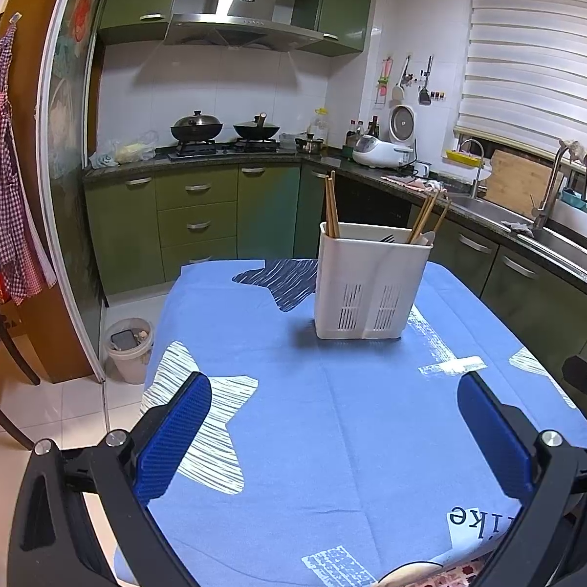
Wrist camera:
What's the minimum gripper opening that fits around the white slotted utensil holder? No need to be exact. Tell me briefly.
Somewhere near 0.14 meters.

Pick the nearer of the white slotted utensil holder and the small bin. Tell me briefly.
It's the white slotted utensil holder.

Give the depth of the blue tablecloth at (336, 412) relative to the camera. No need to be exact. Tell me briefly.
Roughly 0.32 meters.

